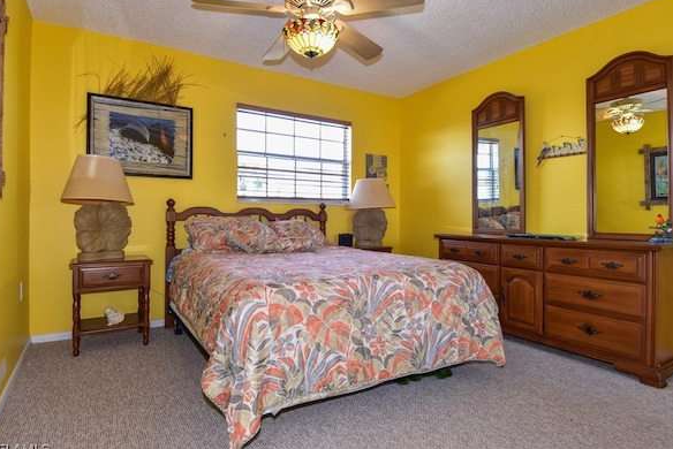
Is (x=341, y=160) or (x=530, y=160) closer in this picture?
(x=530, y=160)

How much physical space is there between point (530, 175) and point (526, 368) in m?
1.78

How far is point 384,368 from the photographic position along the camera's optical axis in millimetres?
2071

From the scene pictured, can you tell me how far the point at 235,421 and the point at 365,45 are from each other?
2.36m

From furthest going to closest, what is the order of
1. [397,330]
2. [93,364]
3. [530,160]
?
[530,160], [93,364], [397,330]

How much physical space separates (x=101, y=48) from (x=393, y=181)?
340cm

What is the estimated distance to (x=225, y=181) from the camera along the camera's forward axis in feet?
13.1

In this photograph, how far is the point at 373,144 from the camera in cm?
496

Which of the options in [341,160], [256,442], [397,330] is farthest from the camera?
[341,160]

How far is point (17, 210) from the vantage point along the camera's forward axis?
2678 millimetres

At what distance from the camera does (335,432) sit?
1881mm

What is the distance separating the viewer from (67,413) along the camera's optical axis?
6.66 ft

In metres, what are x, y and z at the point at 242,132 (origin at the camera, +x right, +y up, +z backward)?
(-0.98, 0.96, -4.10)

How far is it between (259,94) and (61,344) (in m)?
2.87

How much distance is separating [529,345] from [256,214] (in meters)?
2.75

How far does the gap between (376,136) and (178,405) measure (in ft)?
12.4

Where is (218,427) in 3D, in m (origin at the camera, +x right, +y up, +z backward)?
(-0.57, -0.98, -1.91)

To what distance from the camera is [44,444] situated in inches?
69.1

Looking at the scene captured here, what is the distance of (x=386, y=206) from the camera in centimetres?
425

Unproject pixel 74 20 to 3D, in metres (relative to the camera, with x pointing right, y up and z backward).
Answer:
(-2.11, 1.64, -3.16)

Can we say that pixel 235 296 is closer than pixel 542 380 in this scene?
Yes

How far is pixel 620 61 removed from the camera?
291 centimetres

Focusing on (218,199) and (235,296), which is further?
(218,199)
